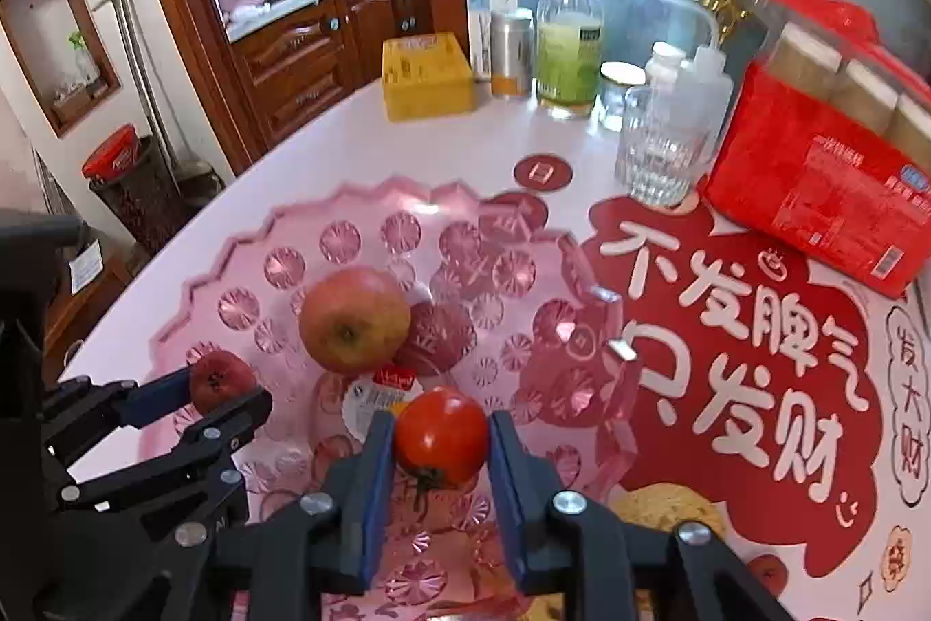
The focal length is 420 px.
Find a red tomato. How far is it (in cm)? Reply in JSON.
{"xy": [441, 436], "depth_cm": 10.2}
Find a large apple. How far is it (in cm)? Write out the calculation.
Position in the image: (353, 319)
Endpoints: (302, 343), (406, 301)
Size in the image = √((406 - 302)² + (343 - 301)²) = 112 px
True size ≈ 6.5 cm
Distance from the camera = focal length × true size / size in the image = 420 × 6.5 / 112 = 24.4 cm
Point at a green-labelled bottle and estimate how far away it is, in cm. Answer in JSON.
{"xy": [568, 40], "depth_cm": 34.7}
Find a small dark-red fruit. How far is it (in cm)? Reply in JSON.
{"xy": [219, 381], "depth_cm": 16.9}
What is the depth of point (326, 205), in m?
0.277
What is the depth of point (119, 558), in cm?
7.0
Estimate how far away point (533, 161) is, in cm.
38.4
